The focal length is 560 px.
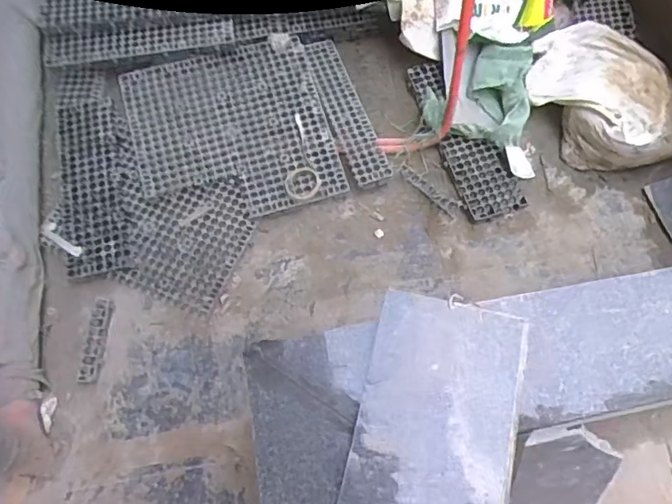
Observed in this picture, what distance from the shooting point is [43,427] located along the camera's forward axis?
128.4 cm

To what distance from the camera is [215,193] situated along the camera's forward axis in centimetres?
149.7

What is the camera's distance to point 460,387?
2.281 ft

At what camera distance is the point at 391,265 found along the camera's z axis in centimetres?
144.1

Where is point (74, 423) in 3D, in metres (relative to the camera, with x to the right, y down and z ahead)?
(-0.593, 0.391, 1.314)

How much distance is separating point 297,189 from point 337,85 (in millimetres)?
354

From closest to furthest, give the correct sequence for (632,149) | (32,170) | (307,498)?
(307,498)
(632,149)
(32,170)

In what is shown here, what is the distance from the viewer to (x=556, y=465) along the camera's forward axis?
789mm

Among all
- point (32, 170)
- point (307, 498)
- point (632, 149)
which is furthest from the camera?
point (32, 170)

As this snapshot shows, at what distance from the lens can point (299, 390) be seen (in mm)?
730

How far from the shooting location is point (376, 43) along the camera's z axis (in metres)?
1.701

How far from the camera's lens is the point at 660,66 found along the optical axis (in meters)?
1.466

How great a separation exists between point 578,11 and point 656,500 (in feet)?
4.706

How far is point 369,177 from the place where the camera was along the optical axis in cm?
149.6

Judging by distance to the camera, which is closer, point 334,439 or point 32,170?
point 334,439

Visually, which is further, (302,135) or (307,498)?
(302,135)

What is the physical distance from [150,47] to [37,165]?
1.463 ft

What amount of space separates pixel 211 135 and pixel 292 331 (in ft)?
1.862

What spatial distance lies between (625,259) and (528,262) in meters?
0.251

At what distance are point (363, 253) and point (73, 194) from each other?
75.2 cm

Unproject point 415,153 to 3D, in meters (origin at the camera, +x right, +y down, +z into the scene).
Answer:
(0.219, -0.270, 1.517)

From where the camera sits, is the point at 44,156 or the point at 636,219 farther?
the point at 44,156

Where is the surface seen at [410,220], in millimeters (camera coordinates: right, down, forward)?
(198, -83, 1474)
